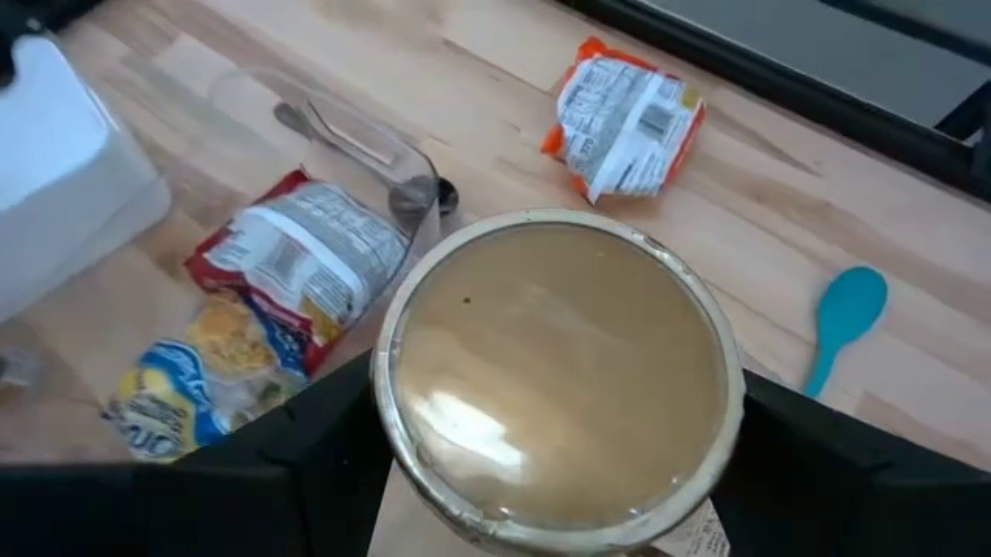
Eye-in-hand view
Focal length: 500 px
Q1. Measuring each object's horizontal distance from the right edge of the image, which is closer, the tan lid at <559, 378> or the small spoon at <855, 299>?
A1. The small spoon.

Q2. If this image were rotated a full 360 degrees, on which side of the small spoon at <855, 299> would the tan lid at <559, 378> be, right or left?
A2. Left.

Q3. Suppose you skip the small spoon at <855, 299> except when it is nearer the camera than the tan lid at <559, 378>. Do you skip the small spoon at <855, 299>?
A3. Yes.

